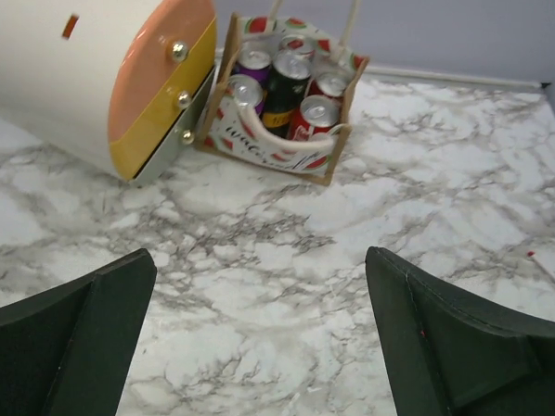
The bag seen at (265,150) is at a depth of 47.7 cm.
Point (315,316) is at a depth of 50.9 cm.
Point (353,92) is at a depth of 50.4 cm.
